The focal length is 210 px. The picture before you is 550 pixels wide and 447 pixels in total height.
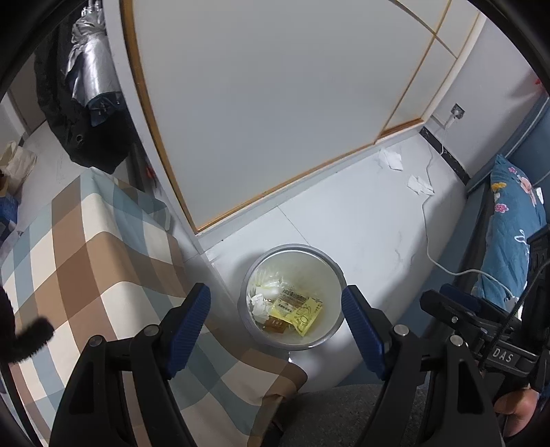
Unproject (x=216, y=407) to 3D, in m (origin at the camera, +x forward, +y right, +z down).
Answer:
(0.131, -0.049, 0.148)

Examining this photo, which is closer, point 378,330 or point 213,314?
point 378,330

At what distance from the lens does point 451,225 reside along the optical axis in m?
0.790

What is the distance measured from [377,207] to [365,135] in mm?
283

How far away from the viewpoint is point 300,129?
1.354ft

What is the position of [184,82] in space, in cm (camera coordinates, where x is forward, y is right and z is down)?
(18.2, -10.4, -17.5)

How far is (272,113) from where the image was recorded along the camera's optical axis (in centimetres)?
32.3

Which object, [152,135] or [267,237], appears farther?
[267,237]

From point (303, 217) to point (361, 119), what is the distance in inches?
14.57

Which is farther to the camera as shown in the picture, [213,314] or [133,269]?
[213,314]

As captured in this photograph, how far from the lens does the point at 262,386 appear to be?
21.3 centimetres

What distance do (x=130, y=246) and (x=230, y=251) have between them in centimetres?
41.4

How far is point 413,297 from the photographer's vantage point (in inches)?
24.47

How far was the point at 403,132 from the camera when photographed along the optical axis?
865mm

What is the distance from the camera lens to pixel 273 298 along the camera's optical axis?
519mm

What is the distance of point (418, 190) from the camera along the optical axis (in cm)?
84.2

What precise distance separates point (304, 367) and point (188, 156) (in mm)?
577

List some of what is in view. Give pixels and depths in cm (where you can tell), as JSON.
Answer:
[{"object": "pale inner wall", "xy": [330, 272], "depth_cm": 41.2}, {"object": "white cable", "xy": [444, 269]}, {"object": "yellow printed wrapper", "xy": [304, 315], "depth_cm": 45.4}, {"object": "small brown packet", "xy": [275, 326], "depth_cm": 50.2}]
